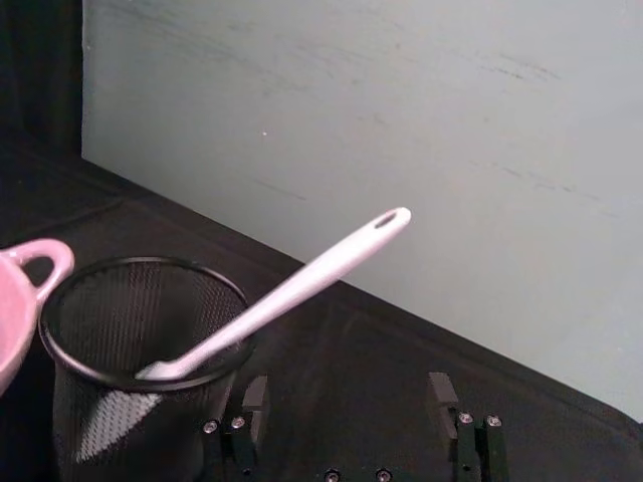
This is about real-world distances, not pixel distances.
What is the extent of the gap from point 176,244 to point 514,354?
2.154ft

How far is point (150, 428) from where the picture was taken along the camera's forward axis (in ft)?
0.512

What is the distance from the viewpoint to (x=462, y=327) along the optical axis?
0.762m

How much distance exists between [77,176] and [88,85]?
19.14 inches

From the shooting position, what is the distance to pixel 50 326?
6.03 inches

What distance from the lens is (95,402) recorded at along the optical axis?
5.75 inches

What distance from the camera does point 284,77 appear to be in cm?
69.2

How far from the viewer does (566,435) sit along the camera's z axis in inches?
13.44

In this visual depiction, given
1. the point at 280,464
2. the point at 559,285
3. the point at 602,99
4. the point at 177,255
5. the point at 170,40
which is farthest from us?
the point at 170,40

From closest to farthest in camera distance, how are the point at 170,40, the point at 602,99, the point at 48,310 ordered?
the point at 48,310 → the point at 602,99 → the point at 170,40

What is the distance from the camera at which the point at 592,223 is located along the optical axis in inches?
24.57

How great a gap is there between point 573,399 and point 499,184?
1.194 ft

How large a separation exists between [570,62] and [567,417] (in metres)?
0.480

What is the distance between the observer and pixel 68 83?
78.0 cm

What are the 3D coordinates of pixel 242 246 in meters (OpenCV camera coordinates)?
(-0.087, 0.006, 0.438)

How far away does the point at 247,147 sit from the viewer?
2.497ft

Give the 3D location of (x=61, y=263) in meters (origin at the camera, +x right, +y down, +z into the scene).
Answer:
(-0.154, 0.013, 0.233)

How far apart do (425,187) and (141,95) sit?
591mm

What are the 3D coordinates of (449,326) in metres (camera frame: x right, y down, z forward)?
(0.251, 0.167, 0.770)

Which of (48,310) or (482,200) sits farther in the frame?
(482,200)

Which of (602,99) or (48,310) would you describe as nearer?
(48,310)

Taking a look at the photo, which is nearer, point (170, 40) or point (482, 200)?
point (482, 200)

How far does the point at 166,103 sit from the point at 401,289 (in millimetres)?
593
